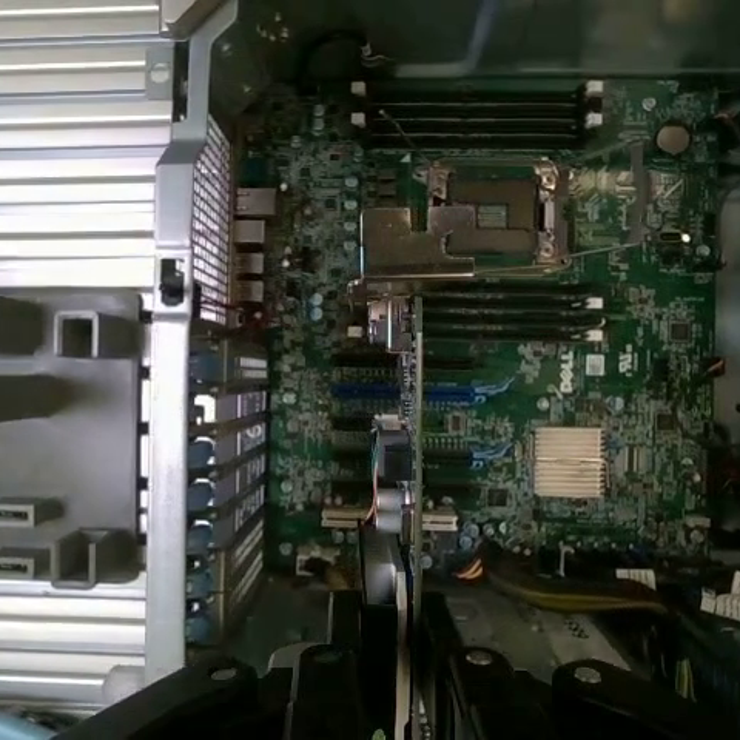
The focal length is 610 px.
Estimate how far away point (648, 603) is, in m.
0.322
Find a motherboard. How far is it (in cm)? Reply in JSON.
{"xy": [574, 355], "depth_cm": 39.2}
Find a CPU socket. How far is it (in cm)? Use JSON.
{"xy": [489, 216], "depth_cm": 39.4}
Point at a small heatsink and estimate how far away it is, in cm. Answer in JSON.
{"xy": [569, 463], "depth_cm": 38.9}
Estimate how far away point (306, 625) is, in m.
0.344
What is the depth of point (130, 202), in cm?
43.4
